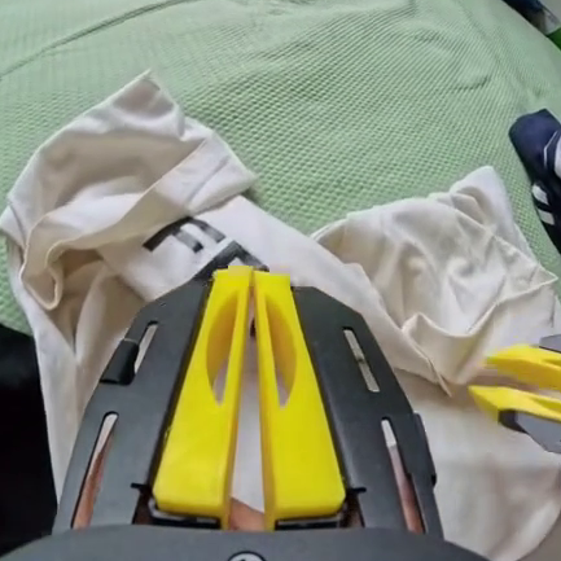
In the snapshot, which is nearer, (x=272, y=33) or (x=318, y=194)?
(x=318, y=194)

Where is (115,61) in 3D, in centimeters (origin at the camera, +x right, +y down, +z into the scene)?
(-19.0, -26.3, 35.9)

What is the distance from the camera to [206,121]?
0.347 metres

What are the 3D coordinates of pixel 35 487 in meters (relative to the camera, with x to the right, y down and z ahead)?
(-0.175, 0.149, 0.197)

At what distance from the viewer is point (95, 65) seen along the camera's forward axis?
1.149 ft

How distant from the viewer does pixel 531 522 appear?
277 mm

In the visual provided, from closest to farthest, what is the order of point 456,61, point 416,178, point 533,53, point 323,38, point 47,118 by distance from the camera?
point 47,118
point 416,178
point 323,38
point 456,61
point 533,53

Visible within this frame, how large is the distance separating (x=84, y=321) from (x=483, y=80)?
663 mm

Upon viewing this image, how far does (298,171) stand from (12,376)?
1.004 feet

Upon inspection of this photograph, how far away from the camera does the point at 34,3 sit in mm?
399

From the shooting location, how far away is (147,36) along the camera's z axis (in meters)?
0.390

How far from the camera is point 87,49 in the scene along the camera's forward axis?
0.360 meters

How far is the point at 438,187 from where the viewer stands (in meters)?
0.382

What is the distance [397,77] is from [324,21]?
5.68 inches

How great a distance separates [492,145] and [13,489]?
2.088 ft

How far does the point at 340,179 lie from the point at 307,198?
46 mm

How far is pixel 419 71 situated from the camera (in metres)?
0.471

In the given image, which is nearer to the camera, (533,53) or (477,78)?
(477,78)

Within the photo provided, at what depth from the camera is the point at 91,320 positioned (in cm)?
22.5

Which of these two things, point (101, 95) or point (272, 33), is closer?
point (101, 95)

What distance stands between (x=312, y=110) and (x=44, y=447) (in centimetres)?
41.5

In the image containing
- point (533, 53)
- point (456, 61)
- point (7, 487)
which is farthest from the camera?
point (533, 53)

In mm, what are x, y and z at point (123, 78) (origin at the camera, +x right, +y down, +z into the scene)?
(-171, -229, 348)
